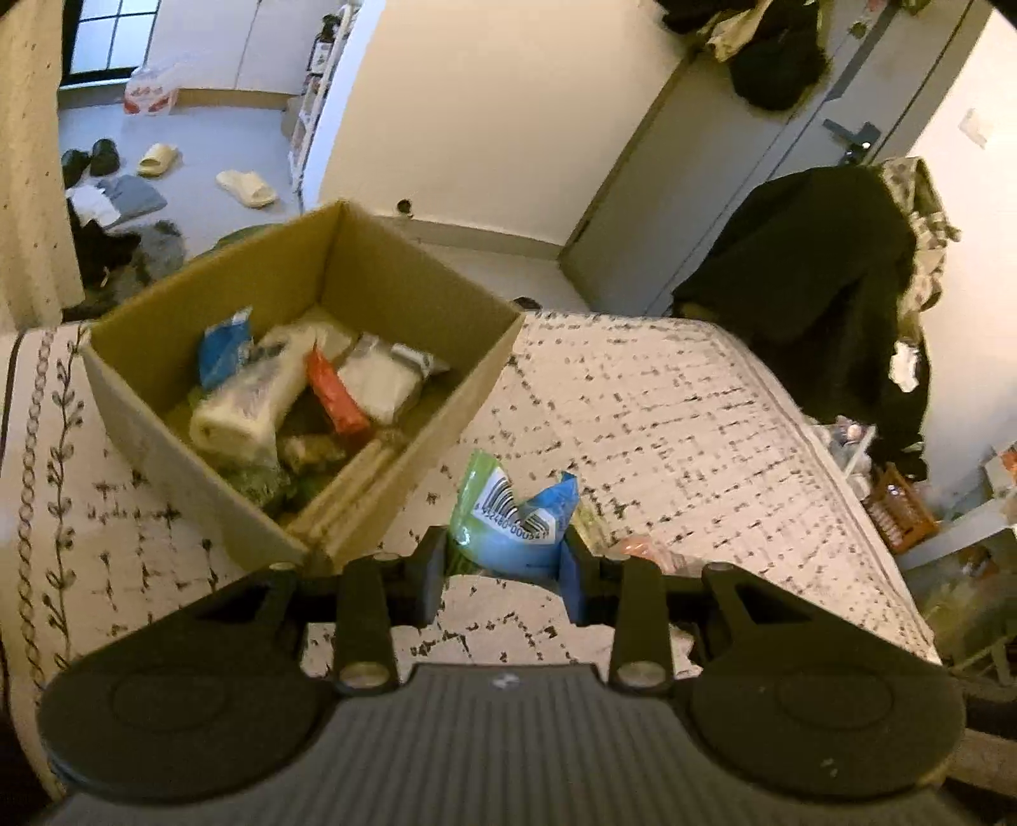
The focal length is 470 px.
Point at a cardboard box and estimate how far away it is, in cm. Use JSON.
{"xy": [337, 259], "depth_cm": 30.0}
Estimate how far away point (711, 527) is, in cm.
36.5
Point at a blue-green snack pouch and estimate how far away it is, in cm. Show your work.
Pixel: (496, 534)
Opposite edges: (454, 509), (563, 537)
Apparent span = √((563 - 454)² + (537 - 509)²) = 113 px
Actual span ≈ 3.2 cm
Distance = focal length · actual span / apparent span = 470 · 3.2 / 113 = 13.3 cm
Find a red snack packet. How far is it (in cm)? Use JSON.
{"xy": [351, 422], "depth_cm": 24.1}
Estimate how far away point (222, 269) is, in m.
0.210
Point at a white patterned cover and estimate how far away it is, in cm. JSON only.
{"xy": [690, 448], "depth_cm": 41.9}
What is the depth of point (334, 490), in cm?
21.2
